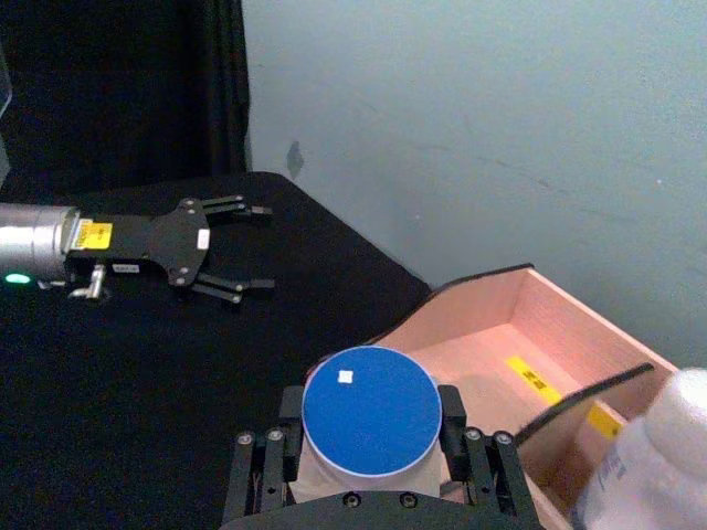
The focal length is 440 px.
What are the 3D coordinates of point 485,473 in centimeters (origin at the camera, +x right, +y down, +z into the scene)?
(3.9, 6.0, 12.4)

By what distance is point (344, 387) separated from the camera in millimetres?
148

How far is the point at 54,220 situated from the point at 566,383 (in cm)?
38.6

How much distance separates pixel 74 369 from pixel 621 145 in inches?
19.66

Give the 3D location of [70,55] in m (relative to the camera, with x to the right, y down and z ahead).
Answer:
(-0.479, -0.357, 0.734)

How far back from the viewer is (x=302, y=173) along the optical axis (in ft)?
2.605

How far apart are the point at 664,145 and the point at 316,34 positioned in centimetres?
50.8

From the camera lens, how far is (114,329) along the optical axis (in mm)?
444

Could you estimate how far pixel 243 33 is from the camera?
0.847 meters

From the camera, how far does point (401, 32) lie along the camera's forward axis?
49.6cm

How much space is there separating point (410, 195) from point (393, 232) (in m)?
0.067

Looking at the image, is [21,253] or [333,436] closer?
[333,436]

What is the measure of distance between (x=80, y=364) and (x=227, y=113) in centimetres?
63.9

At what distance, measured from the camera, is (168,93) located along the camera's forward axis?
0.842 meters

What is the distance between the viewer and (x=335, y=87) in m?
0.636

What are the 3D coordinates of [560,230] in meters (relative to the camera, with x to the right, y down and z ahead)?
(0.187, -0.031, 0.386)

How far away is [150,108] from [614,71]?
0.797 meters

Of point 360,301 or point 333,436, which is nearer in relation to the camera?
point 333,436

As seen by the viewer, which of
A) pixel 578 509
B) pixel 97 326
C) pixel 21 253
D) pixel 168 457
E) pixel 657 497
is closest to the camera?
pixel 657 497

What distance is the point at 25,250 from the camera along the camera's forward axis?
0.302m

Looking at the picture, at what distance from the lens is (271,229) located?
26.02 inches

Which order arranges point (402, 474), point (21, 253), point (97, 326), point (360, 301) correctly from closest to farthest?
point (402, 474) < point (21, 253) < point (97, 326) < point (360, 301)

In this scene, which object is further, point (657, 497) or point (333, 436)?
point (657, 497)
